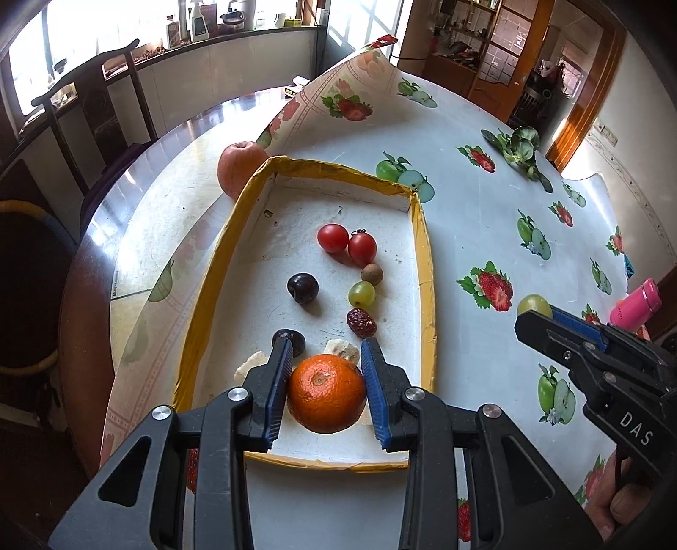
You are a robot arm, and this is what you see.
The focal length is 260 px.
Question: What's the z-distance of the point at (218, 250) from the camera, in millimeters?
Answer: Its depth is about 207 mm.

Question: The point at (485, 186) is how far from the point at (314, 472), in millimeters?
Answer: ~462 mm

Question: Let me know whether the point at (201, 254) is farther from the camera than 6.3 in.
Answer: Yep.

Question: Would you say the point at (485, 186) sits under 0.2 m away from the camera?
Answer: Nope.

